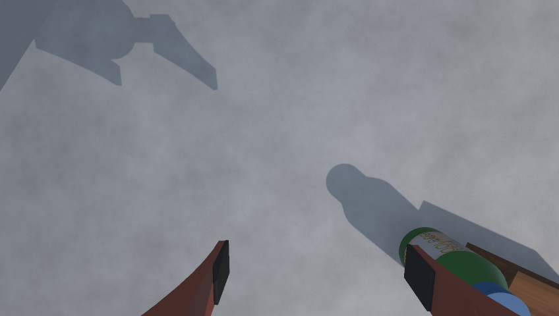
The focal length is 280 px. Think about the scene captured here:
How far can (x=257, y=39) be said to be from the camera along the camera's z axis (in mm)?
269

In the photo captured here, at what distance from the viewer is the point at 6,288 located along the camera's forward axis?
306mm

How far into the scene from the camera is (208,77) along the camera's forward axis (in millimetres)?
276

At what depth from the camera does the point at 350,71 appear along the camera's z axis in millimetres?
260

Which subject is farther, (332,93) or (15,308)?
(15,308)

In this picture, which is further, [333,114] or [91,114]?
[91,114]

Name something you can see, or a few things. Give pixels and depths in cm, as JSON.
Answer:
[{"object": "bottle", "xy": [464, 266], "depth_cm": 17.9}]

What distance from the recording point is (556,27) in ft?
0.786

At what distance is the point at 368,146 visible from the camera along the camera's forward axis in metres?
0.259

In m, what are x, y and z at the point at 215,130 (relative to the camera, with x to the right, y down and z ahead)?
(-0.063, -0.028, 0.276)

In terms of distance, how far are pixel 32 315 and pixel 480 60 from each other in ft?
1.717

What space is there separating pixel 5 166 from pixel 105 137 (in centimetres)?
12.3

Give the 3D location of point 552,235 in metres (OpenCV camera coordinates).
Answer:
(0.240, 0.068, 0.243)

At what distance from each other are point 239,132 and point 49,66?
0.220 m

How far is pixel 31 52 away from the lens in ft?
0.975

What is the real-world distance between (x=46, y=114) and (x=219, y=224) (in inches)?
8.74

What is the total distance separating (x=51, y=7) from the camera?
107.1 centimetres
